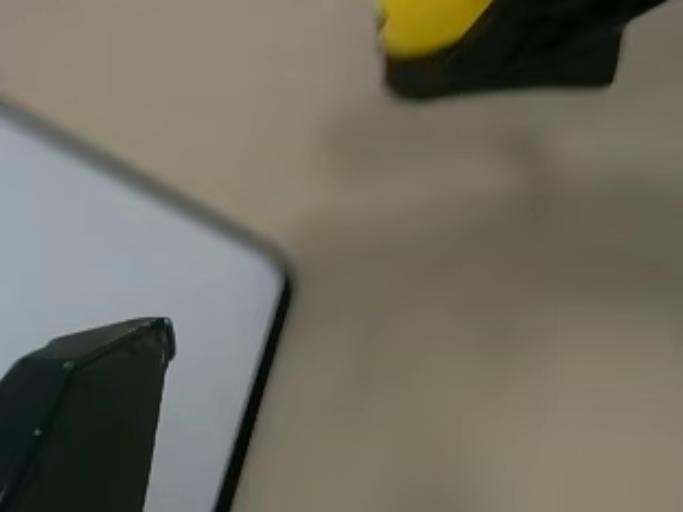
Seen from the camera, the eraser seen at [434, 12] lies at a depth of 22.8 cm.
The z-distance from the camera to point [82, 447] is 7.5 cm.
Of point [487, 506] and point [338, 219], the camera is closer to point [487, 506].
